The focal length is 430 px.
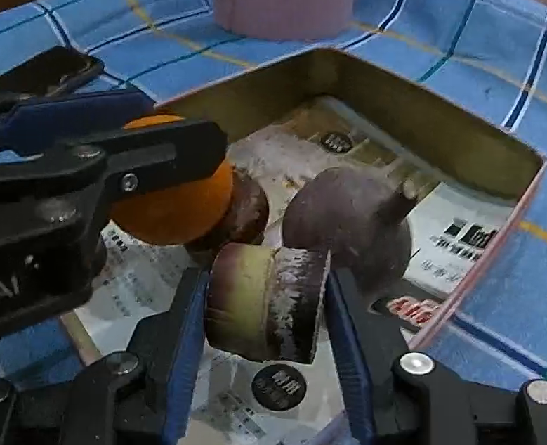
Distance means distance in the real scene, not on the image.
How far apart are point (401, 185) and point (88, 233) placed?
0.602 ft

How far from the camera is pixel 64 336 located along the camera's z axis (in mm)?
151

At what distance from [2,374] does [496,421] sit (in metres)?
0.161

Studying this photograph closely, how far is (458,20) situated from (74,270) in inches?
15.57

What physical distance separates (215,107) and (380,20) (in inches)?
10.25

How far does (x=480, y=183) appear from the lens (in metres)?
0.209

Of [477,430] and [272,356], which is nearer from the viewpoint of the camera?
[477,430]

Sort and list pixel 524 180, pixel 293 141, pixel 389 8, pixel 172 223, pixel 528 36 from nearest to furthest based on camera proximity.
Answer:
pixel 172 223 < pixel 524 180 < pixel 293 141 < pixel 528 36 < pixel 389 8

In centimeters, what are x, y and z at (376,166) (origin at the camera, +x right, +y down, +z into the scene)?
(5.7, -3.0, 23.1)

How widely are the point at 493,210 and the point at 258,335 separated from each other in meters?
0.151

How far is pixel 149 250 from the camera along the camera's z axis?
18.4cm

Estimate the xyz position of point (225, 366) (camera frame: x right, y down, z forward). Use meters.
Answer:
(-0.017, 0.053, 0.150)

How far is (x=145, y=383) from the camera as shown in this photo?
0.079 m

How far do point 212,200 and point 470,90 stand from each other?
0.256m

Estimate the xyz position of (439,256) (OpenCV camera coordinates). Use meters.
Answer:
(0.075, 0.017, 0.185)

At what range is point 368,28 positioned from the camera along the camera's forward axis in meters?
0.380

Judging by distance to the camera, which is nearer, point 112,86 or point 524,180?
point 524,180

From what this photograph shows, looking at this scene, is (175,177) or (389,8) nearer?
(175,177)

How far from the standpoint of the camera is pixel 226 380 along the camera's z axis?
0.146 metres

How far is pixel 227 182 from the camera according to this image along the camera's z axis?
0.482 ft

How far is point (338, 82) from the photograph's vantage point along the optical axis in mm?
250

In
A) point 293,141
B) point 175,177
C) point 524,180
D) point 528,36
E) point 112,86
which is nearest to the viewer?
point 175,177

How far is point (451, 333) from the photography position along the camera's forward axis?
0.528 ft
